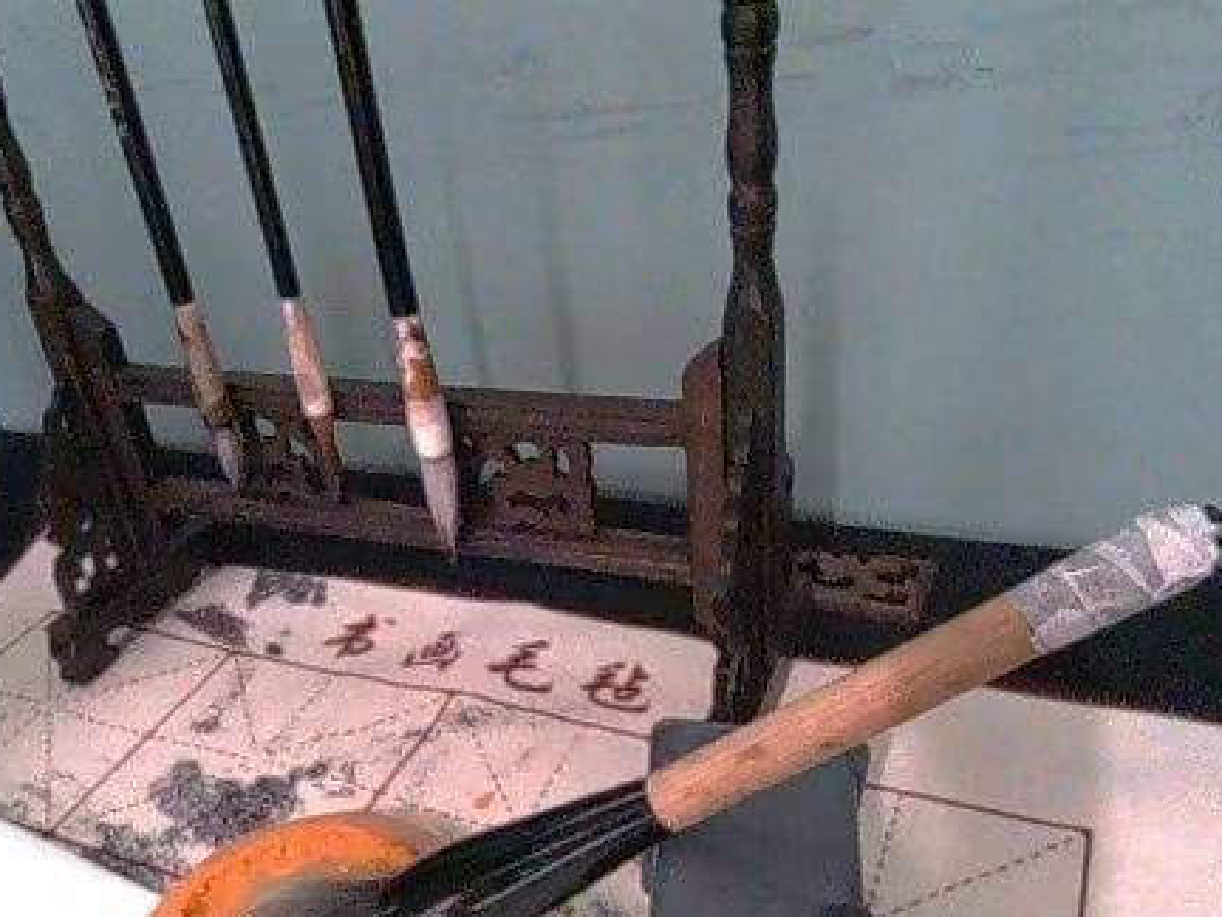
<question>Tell me the actual length of the handle at pixel (1164, 553).
(a) 77 millimeters
(b) 115 millimeters</question>
<answer>(b)</answer>
<question>What's the distance between the handle at pixel (1164, 553) and the brush at pixel (473, 892)?
(a) 280 millimeters
(b) 493 millimeters
(c) 159 millimeters
(d) 90 millimeters</question>
<answer>(c)</answer>
<question>Which of these is closer to the viewer: the handle at pixel (1164, 553) or the brush at pixel (473, 892)?
(a) the brush
(b) the handle</question>
<answer>(b)</answer>
<question>i wonder if the handle at pixel (1164, 553) is wider than 23 millimeters
(a) Yes
(b) No</question>
<answer>(b)</answer>
